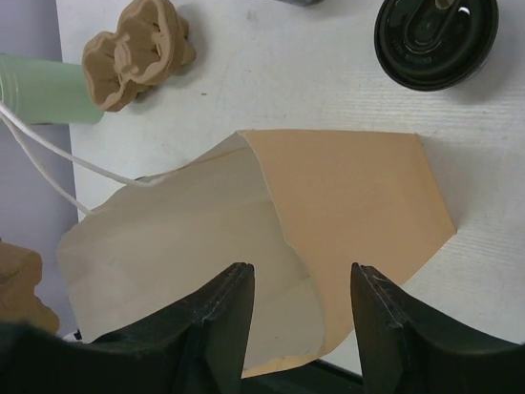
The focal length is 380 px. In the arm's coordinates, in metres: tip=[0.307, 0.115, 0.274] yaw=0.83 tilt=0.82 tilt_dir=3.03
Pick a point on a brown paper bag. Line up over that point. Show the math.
Brown paper bag: at (353, 202)
Where the gripper would land: (444, 165)
Offset right in the image ≈ -0.010 m
Offset up in the image ≈ 0.002 m
Image right, in the arm's axes = (cos(yaw), sin(yaw)) = (cos(0.83), sin(0.83)) = (0.675, 0.738)
Image up, in the arm's axes = (-sin(yaw), cos(yaw)) = (-0.738, 0.675)
Move = offset right · image right + offset up · image up = -0.010 · (0.675, 0.738) + 0.002 · (-0.738, 0.675) = (-0.008, -0.006) m
New position = tip + move = (0.307, 0.115) + (-0.008, -0.006) = (0.299, 0.109) m
Distance to move = √((-0.008)² + (-0.006)²) = 0.010 m
Lined up before moving (within 0.02 m)? 0.010 < 0.02, so yes
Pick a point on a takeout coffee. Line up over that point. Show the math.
Takeout coffee: at (437, 16)
Where the gripper would land: (444, 165)
Offset right in the image ≈ 0.005 m
Offset up in the image ≈ 0.119 m
Image right, in the arm's axes = (cos(yaw), sin(yaw)) = (cos(0.83), sin(0.83)) = (0.675, 0.738)
Image up, in the arm's axes = (-sin(yaw), cos(yaw)) = (-0.738, 0.675)
Move = offset right · image right + offset up · image up = 0.005 · (0.675, 0.738) + 0.119 · (-0.738, 0.675) = (-0.084, 0.084) m
New position = tip + move = (0.307, 0.115) + (-0.084, 0.084) = (0.223, 0.199) m
Distance to move = √((-0.084)² + 0.084²) = 0.119 m
Lined up before moving (within 0.02 m)? 0.119 ≥ 0.02, so no
